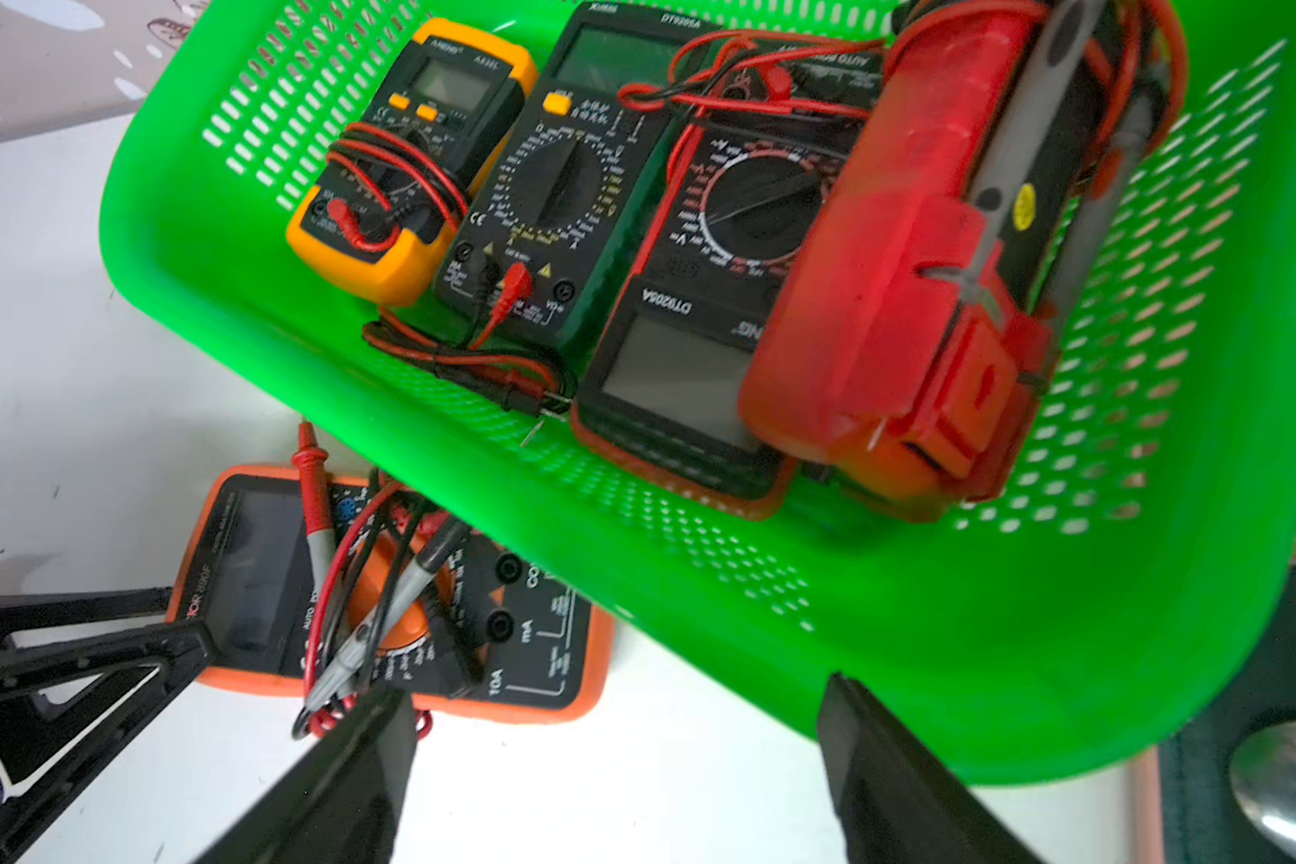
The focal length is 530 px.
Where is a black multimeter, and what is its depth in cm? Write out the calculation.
Position in the image: (560, 202)
Endpoints: (502, 333), (661, 10)
Size in pixels = √((661 − 502)² + (333 − 10)²) = 360 px
Actual size ≈ 16.8 cm
Distance from the camera = focal length × actual size / size in pixels = 530 × 16.8 / 360 = 24.7 cm
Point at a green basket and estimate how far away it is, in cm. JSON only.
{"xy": [1048, 623], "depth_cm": 11.1}
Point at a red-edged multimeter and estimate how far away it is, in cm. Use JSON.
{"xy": [540, 636], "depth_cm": 18.4}
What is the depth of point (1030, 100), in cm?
13.4
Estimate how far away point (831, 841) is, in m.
0.18
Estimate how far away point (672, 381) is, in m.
0.19
